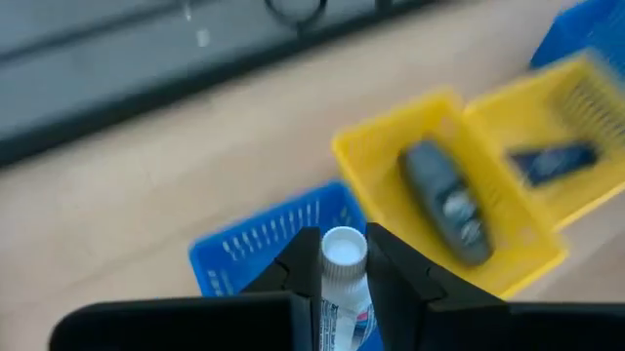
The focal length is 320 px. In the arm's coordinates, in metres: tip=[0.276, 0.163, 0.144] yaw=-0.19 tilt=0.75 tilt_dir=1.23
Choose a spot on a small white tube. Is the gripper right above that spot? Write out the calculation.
Small white tube: pixel (344, 278)
Going straight down, the gripper lands at: (344, 234)
Offset right in the image ≈ -0.004 m
Offset up in the image ≈ -0.016 m
Image right, in the arm's axes = (cos(yaw), sin(yaw)) = (cos(-0.19), sin(-0.19)) = (0.982, -0.189)
Image up, in the arm's axes = (-sin(yaw), cos(yaw)) = (0.189, 0.982)
Move = offset right × image right + offset up × image up = -0.004 × (0.982, -0.189) + (-0.016) × (0.189, 0.982) = (-0.007, -0.015) m
Goal = tip + move = (0.276, 0.163) + (-0.007, -0.015) = (0.269, 0.148) m
Length of the move = √((-0.007)² + (-0.015)²) = 0.017 m
Lined up (within 0.02 m)? 0.017 < 0.02, so yes
